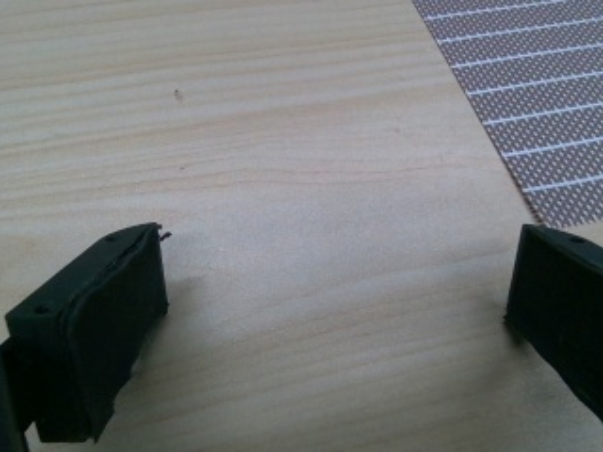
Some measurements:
[request] Camera-to-point (x=262, y=279) range?
[reply] around 10.2 centimeters
[request] Checking: how far is point (x=276, y=223) from point (x=238, y=125)?
[reply] around 3.6 centimeters
[request] Depth check: which is nearer the camera, point (x=83, y=324) or point (x=308, y=245)?
[reply] point (x=83, y=324)
